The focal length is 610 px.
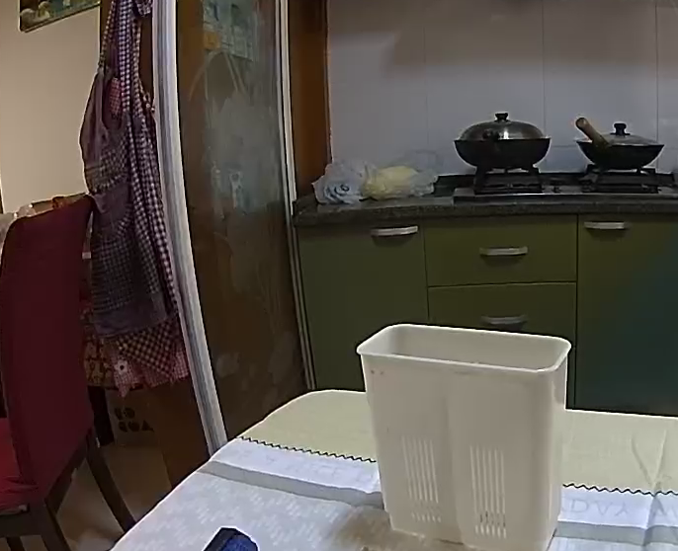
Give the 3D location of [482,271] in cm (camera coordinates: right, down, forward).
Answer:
(44.2, -1.6, 185.2)

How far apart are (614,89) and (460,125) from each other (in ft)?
2.03

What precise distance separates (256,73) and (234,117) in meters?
0.22

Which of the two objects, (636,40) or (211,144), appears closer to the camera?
(211,144)

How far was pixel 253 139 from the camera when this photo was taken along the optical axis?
1707mm

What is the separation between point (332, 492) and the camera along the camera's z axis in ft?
1.76

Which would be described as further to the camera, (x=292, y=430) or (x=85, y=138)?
(x=85, y=138)

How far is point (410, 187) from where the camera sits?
6.832 ft

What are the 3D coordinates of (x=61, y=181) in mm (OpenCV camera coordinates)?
(-1377, -492, 2750)

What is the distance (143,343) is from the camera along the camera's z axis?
57.86 inches

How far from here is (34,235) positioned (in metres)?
1.13

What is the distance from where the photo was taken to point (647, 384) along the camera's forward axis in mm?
1830

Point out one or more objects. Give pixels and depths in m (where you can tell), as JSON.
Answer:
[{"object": "glass sliding door", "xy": [229, 114]}, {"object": "white two-compartment utensil holder", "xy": [466, 444], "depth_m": 0.398}]

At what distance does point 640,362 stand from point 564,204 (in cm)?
59.7

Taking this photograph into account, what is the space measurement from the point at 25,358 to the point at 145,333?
1.241 feet

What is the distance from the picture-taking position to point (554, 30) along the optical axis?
6.958 ft

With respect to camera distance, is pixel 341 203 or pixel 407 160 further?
pixel 407 160

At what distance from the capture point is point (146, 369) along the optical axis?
1.50 m
